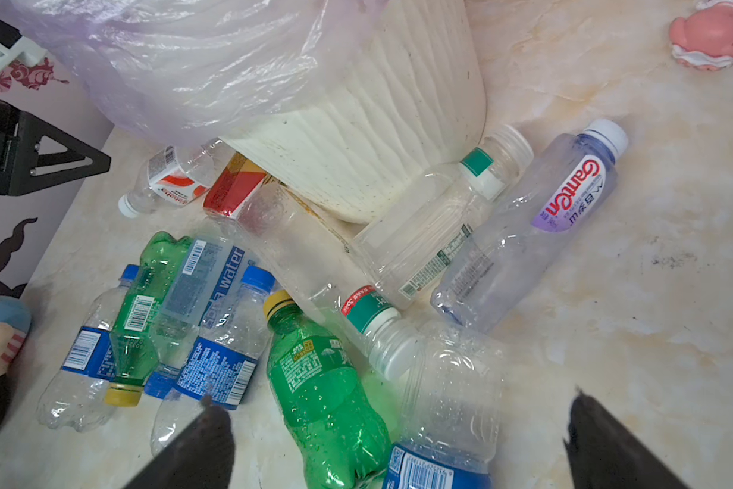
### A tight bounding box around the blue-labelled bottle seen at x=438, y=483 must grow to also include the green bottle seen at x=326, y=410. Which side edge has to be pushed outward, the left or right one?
left

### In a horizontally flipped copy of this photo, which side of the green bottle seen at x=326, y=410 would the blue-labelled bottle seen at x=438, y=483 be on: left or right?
left

